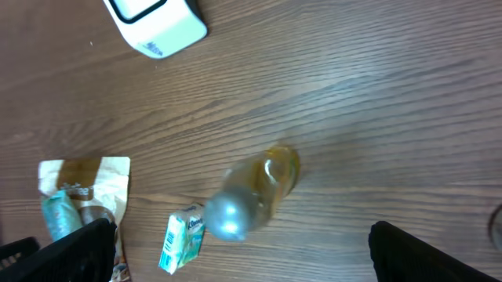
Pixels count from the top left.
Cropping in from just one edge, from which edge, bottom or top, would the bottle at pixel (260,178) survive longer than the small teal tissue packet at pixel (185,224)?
bottom

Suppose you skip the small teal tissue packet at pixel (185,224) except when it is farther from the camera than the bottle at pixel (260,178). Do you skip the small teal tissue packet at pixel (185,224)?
no

